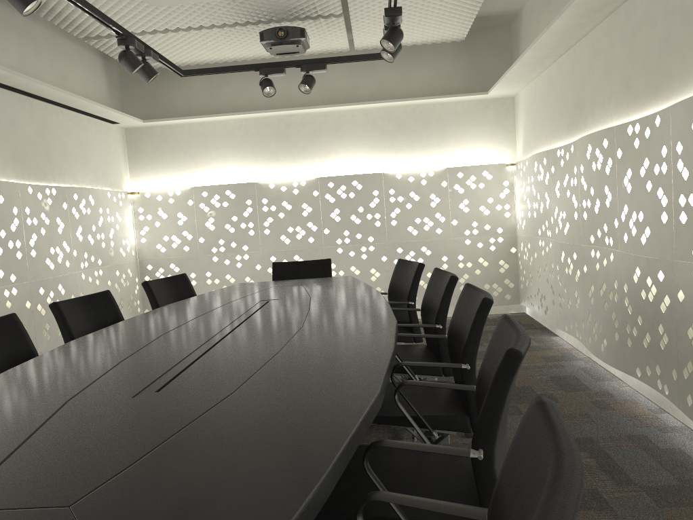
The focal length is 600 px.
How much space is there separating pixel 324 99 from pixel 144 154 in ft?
5.97

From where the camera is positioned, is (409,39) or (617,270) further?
(409,39)

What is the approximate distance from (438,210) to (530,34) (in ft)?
5.43

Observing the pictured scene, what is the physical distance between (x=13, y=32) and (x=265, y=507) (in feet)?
14.2

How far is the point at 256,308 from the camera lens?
2749 mm

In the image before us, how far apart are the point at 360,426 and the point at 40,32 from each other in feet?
14.6

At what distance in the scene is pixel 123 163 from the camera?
5.70 metres

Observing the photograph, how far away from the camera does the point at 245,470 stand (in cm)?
97

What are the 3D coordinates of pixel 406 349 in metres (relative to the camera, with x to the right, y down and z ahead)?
(0.29, 0.43, 2.90)

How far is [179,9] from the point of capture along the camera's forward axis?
4033 millimetres

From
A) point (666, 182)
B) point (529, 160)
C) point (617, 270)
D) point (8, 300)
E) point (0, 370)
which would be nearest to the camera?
point (0, 370)

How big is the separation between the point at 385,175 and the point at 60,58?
9.32 feet

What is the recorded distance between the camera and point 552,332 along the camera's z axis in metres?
4.76

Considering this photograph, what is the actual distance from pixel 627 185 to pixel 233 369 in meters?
2.29

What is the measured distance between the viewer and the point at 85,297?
2.92m

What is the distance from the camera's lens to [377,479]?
130 centimetres

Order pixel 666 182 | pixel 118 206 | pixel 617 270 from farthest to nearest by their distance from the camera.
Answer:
1. pixel 118 206
2. pixel 617 270
3. pixel 666 182

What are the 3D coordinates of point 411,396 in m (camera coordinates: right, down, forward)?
(0.23, 0.49, 2.16)

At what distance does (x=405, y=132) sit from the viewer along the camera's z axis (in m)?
5.65

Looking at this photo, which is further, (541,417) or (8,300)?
(8,300)

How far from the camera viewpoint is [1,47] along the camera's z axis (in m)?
3.94

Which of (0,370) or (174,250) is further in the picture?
(174,250)

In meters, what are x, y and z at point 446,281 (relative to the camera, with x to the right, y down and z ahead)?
(0.45, 0.10, 2.74)
